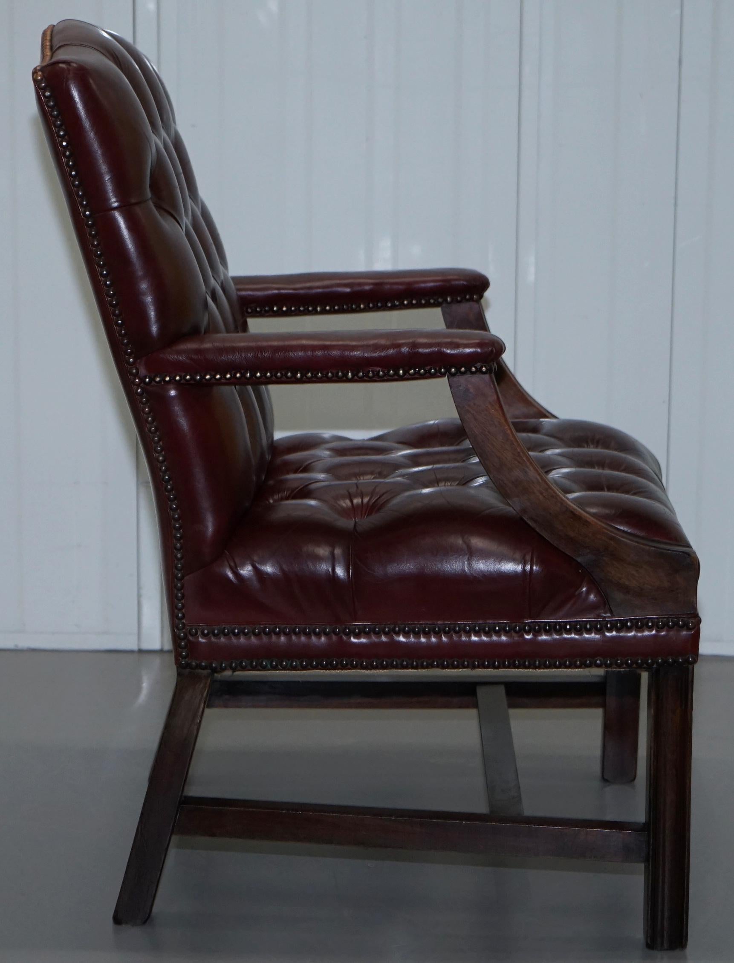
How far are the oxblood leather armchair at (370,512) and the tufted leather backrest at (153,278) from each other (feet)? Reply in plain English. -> Going straight from the oxblood leather armchair at (370,512) to the tufted leather backrest at (153,278) covers 1.2 feet.
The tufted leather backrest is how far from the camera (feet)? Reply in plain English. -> The estimated depth of the tufted leather backrest from the camera is 5.3 feet.
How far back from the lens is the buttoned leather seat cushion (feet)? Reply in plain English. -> From the lens, the buttoned leather seat cushion is about 5.4 feet away.
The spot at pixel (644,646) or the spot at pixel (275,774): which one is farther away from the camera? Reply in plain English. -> Of the two, the spot at pixel (644,646) and the spot at pixel (275,774), the farther is the spot at pixel (275,774).
